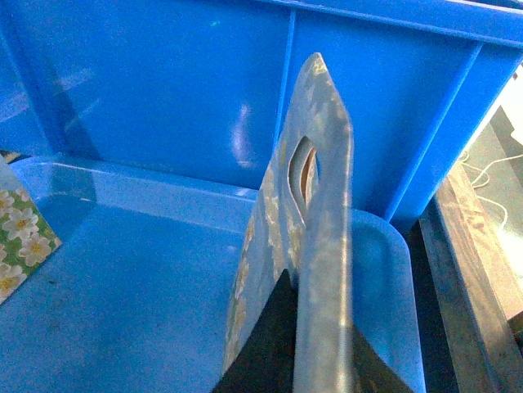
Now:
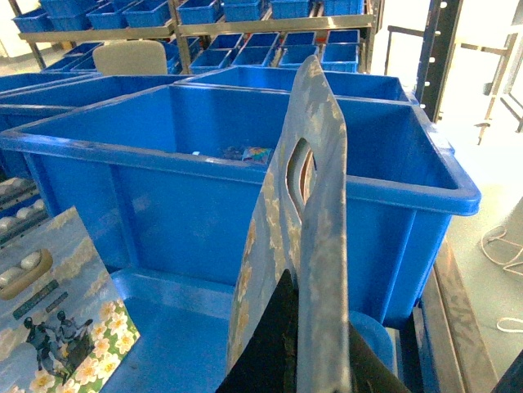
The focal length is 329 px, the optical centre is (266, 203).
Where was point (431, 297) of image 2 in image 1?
[446, 196]
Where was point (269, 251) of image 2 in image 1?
moved
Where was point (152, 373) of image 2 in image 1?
[80, 290]
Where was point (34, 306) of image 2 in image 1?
out of view
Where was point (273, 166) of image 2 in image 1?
moved
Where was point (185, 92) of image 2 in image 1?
out of view
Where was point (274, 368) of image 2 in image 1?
on the gripper
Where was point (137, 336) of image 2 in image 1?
[57, 243]
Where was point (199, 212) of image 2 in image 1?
[141, 57]
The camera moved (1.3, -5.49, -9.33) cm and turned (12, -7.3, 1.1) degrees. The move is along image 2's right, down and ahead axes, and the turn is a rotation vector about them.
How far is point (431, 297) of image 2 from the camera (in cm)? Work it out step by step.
Match in image 1: (446, 196)
Lens distortion: small
Corrected for the turn = (446, 196) rotated by (-12, 7.3, -1.1) degrees = (509, 264)
Disparity in x = 509 - 431 = 78 px
Pixels from centre = 509 - 266 = 243 px
Depth = (focal length * move right - pixels from centre * move ahead) / disparity = (329 * 1.3 - 243 * (-9.33)) / 78 = (427.7 - (-2267.19)) / 78 = 2694.89 / 78 = 34.5 cm
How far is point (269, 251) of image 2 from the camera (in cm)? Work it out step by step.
Match in image 1: it moved, so can't triangulate
Estimated depth ≈ 13.0 cm
